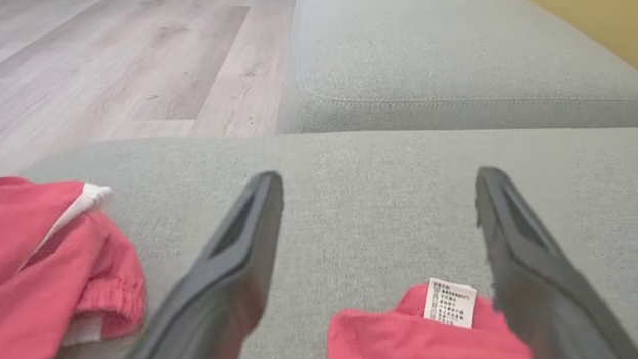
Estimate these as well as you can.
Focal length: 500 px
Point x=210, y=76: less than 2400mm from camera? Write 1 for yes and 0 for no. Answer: 1
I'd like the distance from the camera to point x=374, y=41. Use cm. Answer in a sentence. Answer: From the viewpoint of this photo, point x=374, y=41 is 76.1cm away.
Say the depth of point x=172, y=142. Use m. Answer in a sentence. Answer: Point x=172, y=142 lies at roughly 0.496m from the camera.
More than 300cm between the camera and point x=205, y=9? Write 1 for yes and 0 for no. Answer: 0
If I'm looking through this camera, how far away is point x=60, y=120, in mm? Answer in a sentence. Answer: Point x=60, y=120 is at a depth of 1368mm.
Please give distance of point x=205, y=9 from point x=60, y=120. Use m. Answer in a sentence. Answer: A string stretched from point x=205, y=9 to point x=60, y=120 would measure 1.172m.
